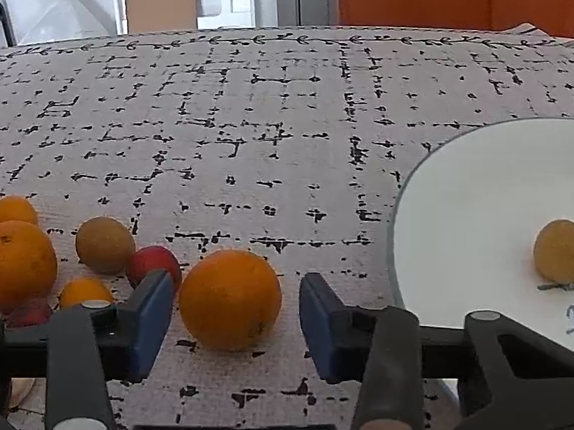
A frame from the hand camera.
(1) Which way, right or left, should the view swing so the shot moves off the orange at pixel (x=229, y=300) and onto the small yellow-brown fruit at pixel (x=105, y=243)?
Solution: Left.
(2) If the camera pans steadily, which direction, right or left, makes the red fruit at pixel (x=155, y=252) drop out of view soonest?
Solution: Right.
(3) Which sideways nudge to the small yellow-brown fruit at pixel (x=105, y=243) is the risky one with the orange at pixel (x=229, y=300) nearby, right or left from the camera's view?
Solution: Right.
